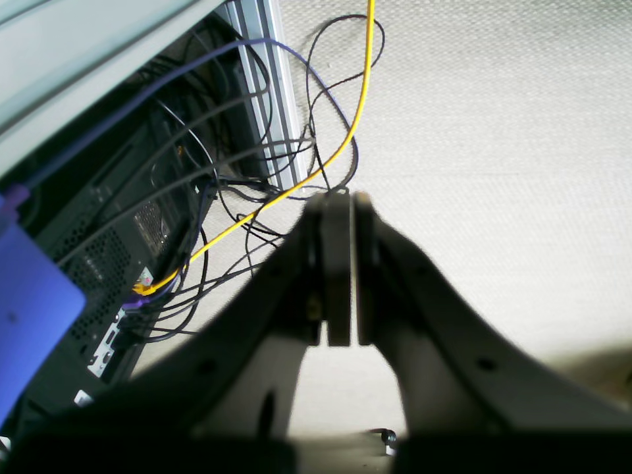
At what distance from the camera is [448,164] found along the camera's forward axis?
0.671 metres

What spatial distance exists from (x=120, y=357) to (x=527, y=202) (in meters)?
0.756

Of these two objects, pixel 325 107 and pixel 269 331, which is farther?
pixel 325 107

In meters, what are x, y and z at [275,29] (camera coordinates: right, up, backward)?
(-0.060, 0.315, -0.555)

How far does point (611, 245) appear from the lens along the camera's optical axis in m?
0.755

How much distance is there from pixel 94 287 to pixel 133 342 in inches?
4.43

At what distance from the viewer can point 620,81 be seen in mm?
542

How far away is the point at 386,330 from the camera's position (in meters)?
0.097

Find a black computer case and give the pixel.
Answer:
[124,230]

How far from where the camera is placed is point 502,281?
2.831 ft

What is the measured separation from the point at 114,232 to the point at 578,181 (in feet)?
2.606

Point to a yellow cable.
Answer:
(347, 139)

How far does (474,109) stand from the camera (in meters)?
0.600

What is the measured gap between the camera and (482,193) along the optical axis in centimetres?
70.5

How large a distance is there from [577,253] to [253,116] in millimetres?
767

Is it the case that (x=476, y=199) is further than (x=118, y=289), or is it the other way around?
(x=476, y=199)

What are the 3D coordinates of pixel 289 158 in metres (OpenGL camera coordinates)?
(-0.045, 0.144, -0.666)

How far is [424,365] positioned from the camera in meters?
0.070

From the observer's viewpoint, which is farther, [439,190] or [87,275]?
[439,190]
